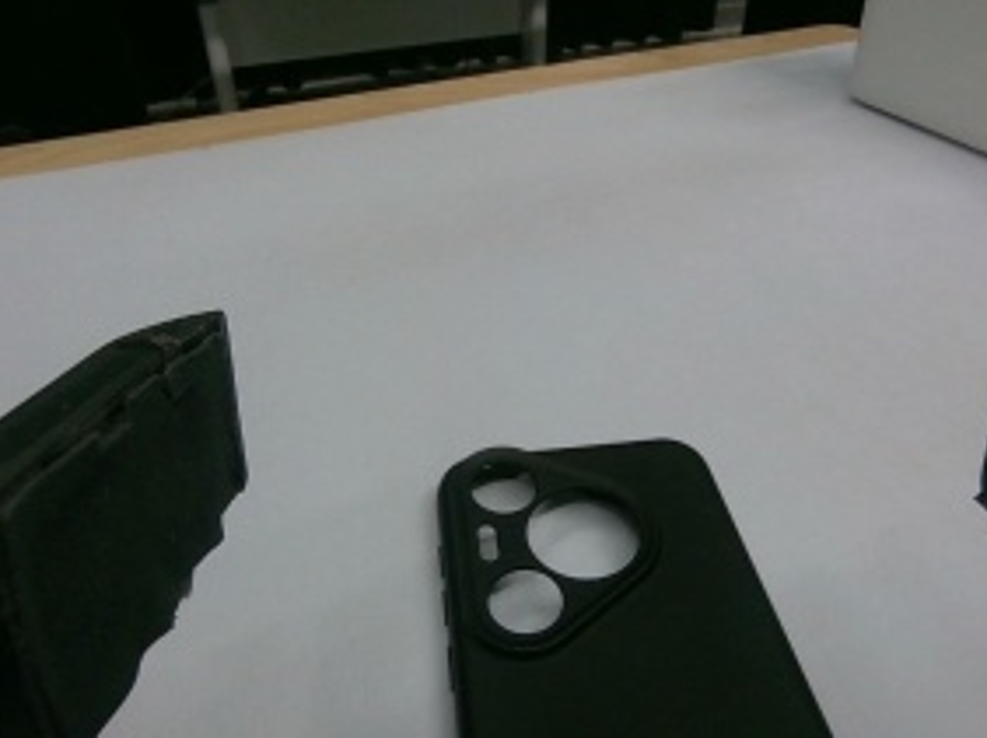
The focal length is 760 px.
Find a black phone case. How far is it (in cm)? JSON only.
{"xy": [663, 659], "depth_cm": 16.8}
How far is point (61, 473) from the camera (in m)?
0.061
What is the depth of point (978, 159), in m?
0.425
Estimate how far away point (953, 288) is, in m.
0.316
